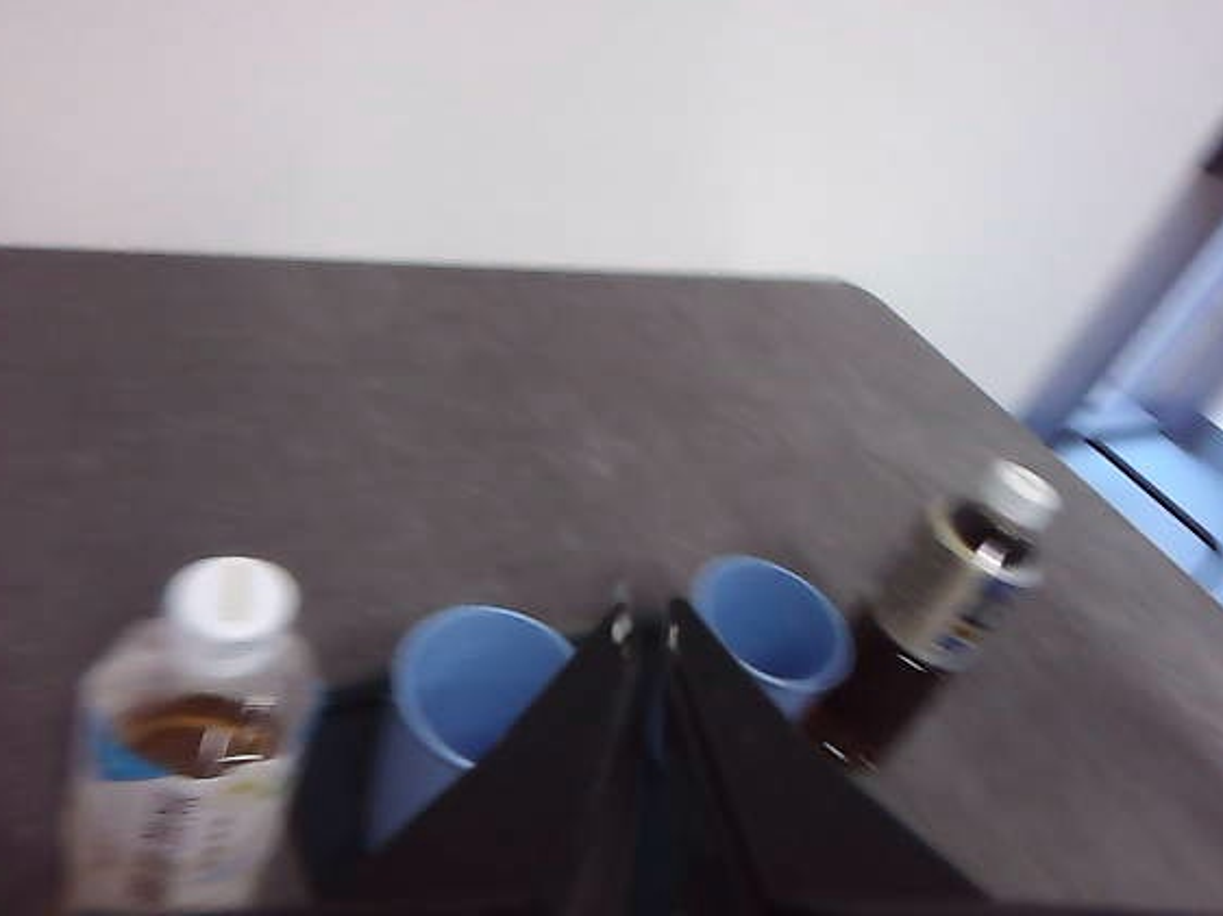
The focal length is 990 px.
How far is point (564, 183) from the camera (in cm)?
91.8
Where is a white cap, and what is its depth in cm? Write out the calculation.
Pixel: (231, 605)
Endpoints: (231, 558), (231, 673)
Span in the image = 673 - 558 = 115 px
True span ≈ 3.2 cm
Distance from the camera = focal length × true span / span in the image = 990 × 3.2 / 115 = 27.5 cm
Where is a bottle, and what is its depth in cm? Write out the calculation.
Pixel: (967, 566)
Endpoints: (889, 577), (976, 651)
Span in the image = √((976 - 889)² + (651 - 577)²) = 114 px
True span ≈ 5.8 cm
Distance from the camera = focal length × true span / span in the image = 990 × 5.8 / 114 = 50.4 cm
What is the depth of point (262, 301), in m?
0.751
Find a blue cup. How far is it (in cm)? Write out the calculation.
Pixel: (769, 616)
Endpoints: (717, 557), (833, 687)
Span in the image = √((833 - 717)² + (687 - 557)²) = 174 px
True span ≈ 8.9 cm
Distance from the camera = focal length × true span / span in the image = 990 × 8.9 / 174 = 50.6 cm
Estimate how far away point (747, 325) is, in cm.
103.8
